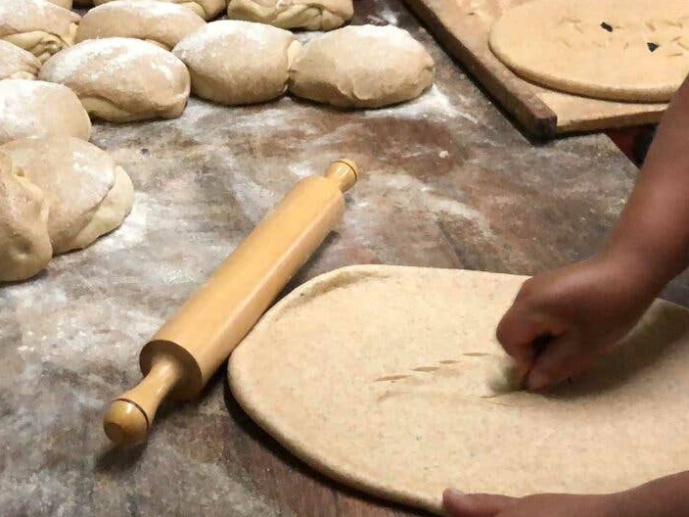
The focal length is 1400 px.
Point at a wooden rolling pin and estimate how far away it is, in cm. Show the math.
Location: (229, 302)
Endpoints: (112, 440), (351, 163)
Size in pixels = sqrt((351 - 112)^2 + (440 - 163)^2) = 366 px
True size: about 35.4 cm
Depth = focal length * true size / size in pixels = 1400 * 35.4 / 366 = 135.4 cm
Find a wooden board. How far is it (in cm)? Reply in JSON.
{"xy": [479, 8], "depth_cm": 197.1}
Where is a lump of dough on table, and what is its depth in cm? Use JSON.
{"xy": [7, 111], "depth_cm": 162.3}
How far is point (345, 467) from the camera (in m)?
1.240
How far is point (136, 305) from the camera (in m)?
1.431
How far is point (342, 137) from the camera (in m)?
1.681
